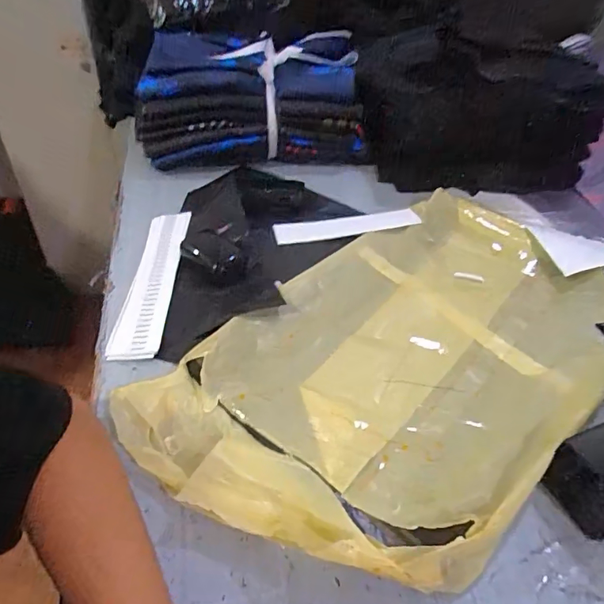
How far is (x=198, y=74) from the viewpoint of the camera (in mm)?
697

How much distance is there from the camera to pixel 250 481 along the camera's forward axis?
34.6 centimetres

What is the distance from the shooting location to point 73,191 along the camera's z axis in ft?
4.316

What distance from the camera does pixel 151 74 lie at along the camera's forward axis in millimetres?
701

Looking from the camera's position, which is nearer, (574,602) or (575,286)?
(574,602)

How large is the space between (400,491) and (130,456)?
8.30 inches

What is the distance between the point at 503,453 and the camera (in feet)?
1.239

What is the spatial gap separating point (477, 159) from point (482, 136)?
3.5cm

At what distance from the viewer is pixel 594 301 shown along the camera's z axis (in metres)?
0.539

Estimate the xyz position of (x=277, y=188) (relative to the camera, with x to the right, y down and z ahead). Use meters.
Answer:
(-0.036, -0.164, 0.686)

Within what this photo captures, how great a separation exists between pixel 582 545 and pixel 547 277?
0.326m

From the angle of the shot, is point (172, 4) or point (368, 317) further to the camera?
point (172, 4)

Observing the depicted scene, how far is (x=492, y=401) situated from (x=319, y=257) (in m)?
0.262

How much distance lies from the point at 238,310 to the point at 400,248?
235mm

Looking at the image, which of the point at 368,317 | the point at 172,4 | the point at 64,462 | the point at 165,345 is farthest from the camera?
the point at 172,4

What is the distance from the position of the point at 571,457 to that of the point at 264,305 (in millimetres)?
308

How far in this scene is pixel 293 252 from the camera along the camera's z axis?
59.3 cm

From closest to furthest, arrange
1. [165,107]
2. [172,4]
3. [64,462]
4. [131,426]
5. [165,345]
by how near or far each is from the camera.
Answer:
[64,462]
[131,426]
[165,345]
[165,107]
[172,4]

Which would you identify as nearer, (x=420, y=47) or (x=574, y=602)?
(x=574, y=602)

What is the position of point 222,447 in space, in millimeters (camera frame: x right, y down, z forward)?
(-63, 114, 366)

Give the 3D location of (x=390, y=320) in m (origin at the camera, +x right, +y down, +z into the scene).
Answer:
(0.096, 0.020, 0.513)

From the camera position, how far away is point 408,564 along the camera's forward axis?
0.299 m

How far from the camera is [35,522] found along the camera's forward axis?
0.301m
